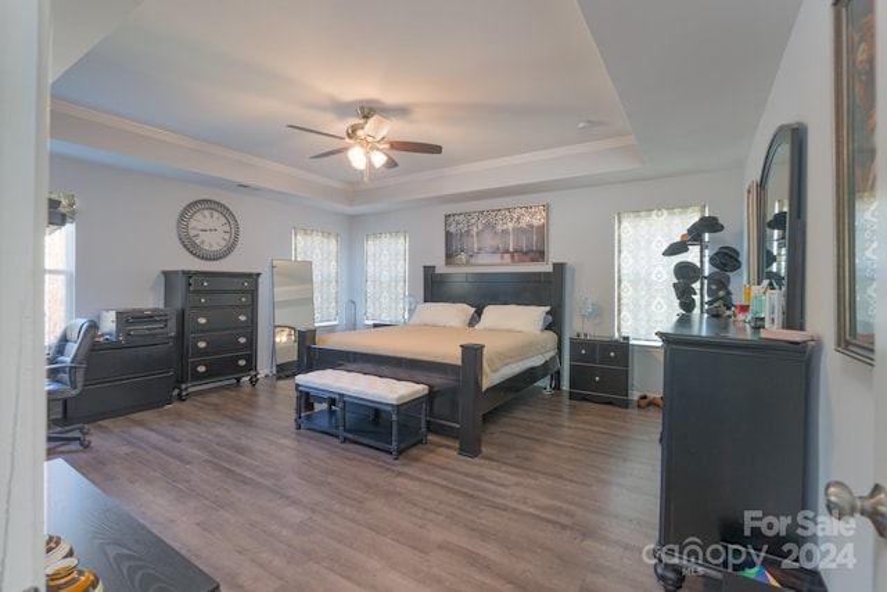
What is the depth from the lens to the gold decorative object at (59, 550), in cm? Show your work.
Edges: (53, 534), (53, 564)
Physical size parallel to the image plane ~ 5.6 cm
Size in pixels = 564 - 534 = 30 px
Focal length ~ 410 px
Distance = focal length * physical size / size in pixels = 410 * 5.6 / 30 = 76.5 cm
